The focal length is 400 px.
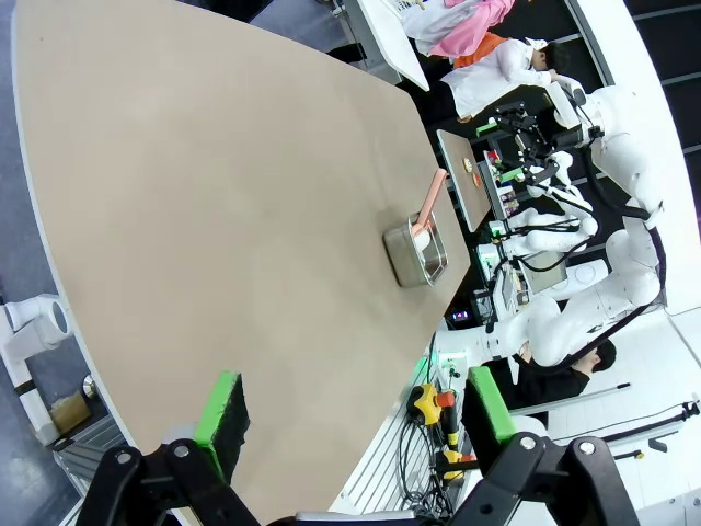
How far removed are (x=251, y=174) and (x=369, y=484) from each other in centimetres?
62.1

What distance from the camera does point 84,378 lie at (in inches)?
35.74

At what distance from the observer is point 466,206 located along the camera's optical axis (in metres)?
2.181

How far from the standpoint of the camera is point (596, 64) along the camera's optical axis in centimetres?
357.5

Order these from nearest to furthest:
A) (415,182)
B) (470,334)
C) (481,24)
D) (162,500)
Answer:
(162,500)
(415,182)
(470,334)
(481,24)

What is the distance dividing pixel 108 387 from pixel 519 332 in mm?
1094

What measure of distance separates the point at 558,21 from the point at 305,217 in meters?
5.063

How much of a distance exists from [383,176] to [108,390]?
2.138 ft

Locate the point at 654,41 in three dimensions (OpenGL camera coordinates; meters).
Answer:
(3.434, 2.569, -2.969)

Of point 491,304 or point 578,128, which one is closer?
point 578,128

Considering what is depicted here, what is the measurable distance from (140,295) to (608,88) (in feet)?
2.528

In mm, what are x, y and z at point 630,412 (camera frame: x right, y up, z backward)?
(2269, -1161, -2504)

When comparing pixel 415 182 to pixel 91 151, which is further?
pixel 415 182

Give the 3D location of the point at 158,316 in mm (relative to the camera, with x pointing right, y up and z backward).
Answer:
(-147, -36, -279)

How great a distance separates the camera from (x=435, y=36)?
207.1 cm

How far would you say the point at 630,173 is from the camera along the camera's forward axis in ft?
1.860

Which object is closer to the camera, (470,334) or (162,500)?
(162,500)

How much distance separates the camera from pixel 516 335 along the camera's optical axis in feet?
3.578

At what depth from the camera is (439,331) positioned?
122.8 cm

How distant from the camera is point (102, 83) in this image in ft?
0.877

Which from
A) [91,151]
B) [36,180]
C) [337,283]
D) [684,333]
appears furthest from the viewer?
[684,333]

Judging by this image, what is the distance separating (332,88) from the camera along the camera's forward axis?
0.674 meters

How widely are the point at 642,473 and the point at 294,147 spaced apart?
273.9 centimetres
